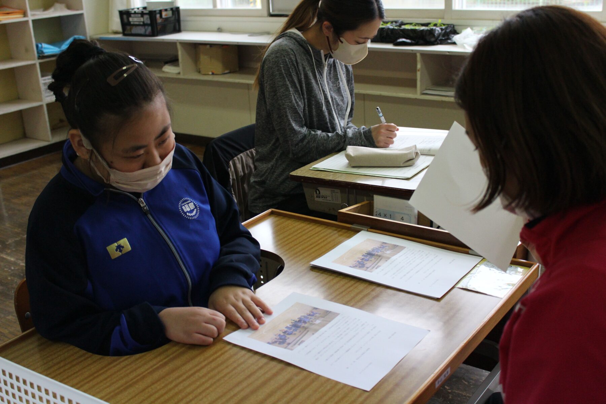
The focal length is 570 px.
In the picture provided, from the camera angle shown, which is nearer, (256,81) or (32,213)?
(32,213)

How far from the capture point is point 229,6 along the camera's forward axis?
4.79 metres

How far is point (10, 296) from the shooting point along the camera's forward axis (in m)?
2.55

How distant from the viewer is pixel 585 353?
1.90 ft

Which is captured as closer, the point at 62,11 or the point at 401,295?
the point at 401,295

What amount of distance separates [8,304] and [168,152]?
1799 millimetres

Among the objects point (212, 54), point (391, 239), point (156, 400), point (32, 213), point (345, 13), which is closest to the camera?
point (156, 400)

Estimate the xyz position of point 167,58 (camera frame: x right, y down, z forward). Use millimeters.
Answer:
(-1175, -1242, 4891)

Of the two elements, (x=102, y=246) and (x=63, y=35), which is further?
(x=63, y=35)

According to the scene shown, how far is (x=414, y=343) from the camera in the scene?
0.97 metres

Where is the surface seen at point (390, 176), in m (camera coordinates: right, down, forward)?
(0.26, -0.08, 1.69)

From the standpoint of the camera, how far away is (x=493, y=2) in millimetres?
3520

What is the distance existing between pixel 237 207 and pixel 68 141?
1.39 feet

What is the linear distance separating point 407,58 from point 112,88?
3105mm

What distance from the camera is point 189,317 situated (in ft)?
3.36

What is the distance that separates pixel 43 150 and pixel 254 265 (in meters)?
4.13

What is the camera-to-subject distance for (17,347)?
105cm

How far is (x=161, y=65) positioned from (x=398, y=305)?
4.34 metres

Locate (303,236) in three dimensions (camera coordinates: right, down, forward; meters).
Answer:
(0.00, 0.09, 1.44)

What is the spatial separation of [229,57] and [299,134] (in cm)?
277

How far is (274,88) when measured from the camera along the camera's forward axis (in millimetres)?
1964

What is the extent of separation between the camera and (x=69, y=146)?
1.11m

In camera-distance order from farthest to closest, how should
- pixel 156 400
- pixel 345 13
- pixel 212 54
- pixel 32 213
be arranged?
pixel 212 54 > pixel 345 13 > pixel 32 213 > pixel 156 400
